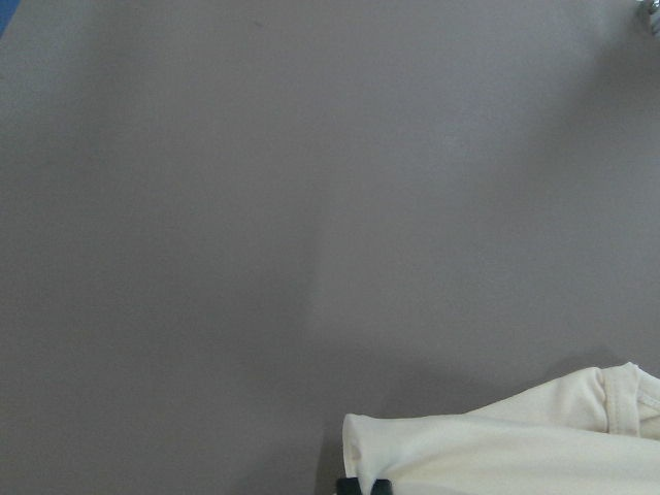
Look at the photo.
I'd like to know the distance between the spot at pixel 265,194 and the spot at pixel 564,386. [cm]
17.8 centimeters.
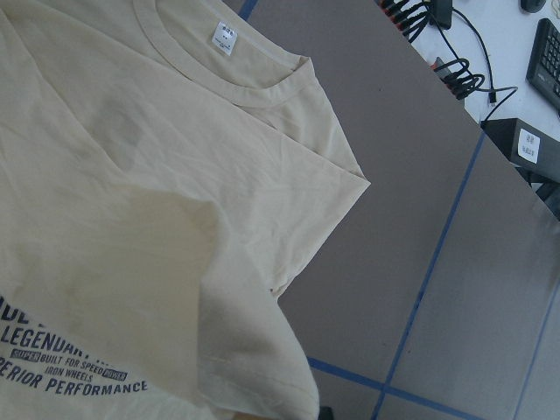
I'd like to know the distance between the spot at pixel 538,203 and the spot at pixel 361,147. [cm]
45.5 centimeters.
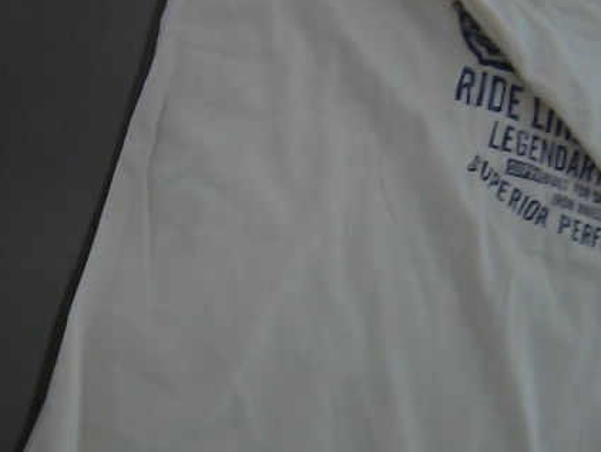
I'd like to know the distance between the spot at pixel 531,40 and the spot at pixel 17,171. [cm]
22.9 centimeters.
